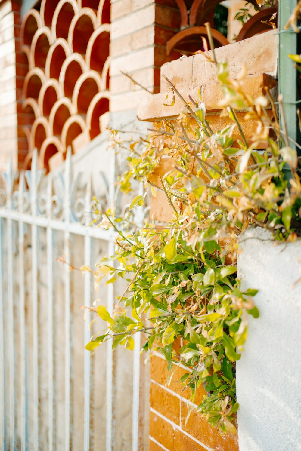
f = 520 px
Lengthwise, the twig seen at (136,82) comes in at around 0.09 m.
Of the stone ledge and the curved terracotta tile seen at (98,48), the one sitting further away is the curved terracotta tile.
Looking through the camera, the twig seen at (136,82) is about 1.31 m away.
